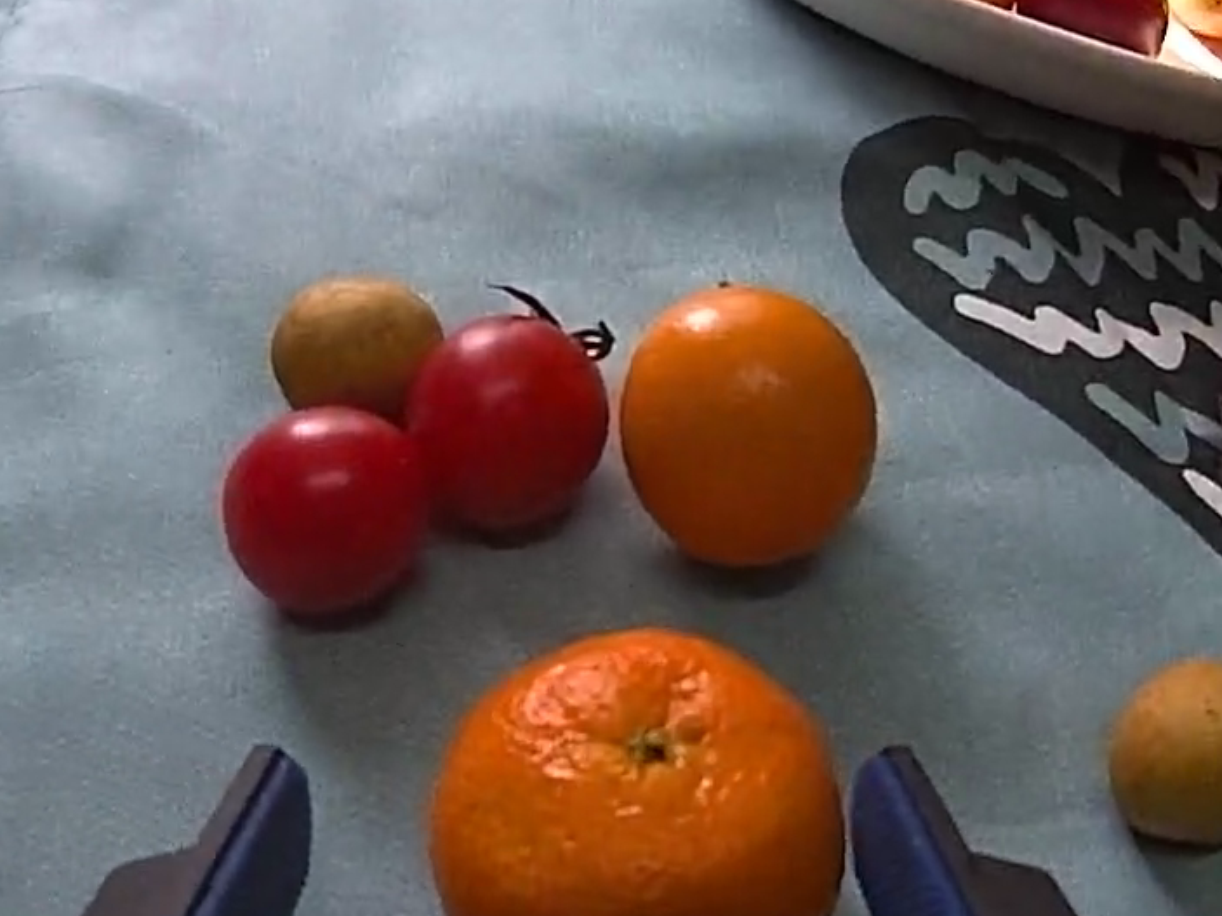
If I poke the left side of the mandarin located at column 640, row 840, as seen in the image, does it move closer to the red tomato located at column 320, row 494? no
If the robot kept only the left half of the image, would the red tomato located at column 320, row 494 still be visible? yes
